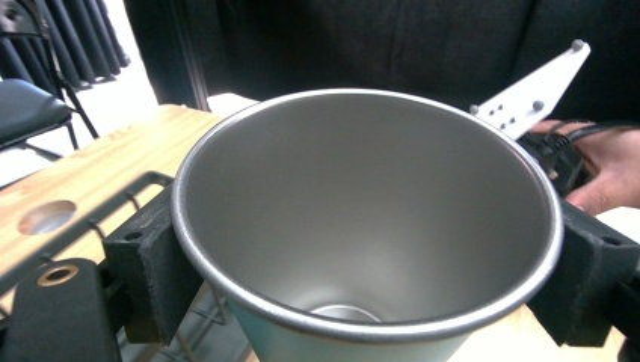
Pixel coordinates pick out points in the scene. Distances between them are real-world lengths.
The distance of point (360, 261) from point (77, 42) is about 231.1 cm.
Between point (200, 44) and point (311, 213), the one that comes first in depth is point (311, 213).
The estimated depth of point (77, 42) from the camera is 181.3 cm.
